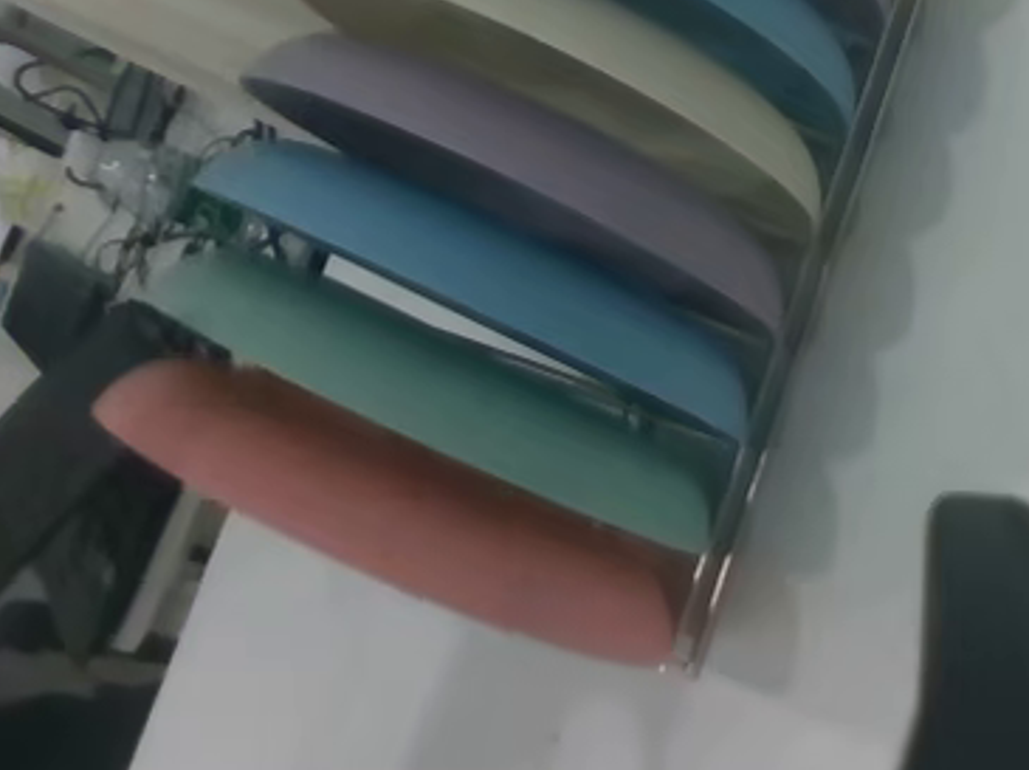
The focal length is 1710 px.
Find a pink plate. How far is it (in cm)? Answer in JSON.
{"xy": [398, 509], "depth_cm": 49.4}
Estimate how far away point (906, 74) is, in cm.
59.4
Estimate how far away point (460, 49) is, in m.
0.496
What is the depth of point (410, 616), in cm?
74.9
